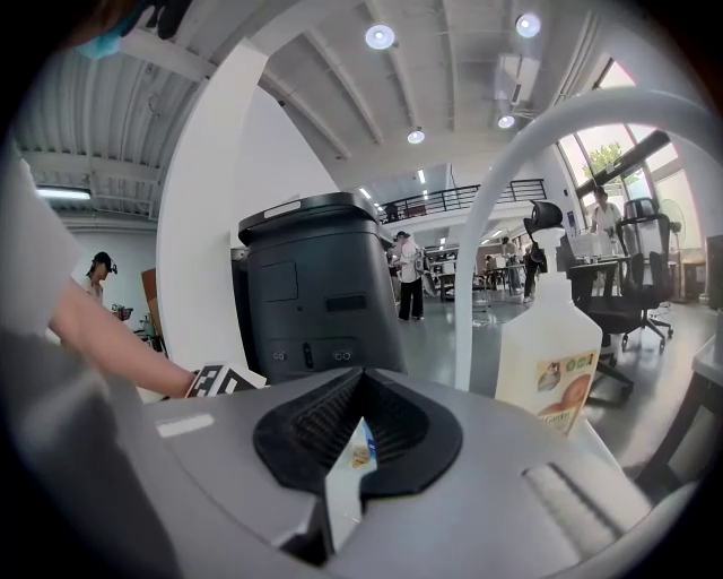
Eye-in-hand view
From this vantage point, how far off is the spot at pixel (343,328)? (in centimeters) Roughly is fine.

roughly 50 cm

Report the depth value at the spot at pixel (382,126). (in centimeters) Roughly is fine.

roughly 427 cm

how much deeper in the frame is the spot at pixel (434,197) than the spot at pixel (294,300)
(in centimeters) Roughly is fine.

roughly 482 cm

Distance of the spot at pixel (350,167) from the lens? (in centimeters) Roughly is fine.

roughly 544 cm

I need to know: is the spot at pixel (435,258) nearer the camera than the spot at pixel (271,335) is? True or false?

false

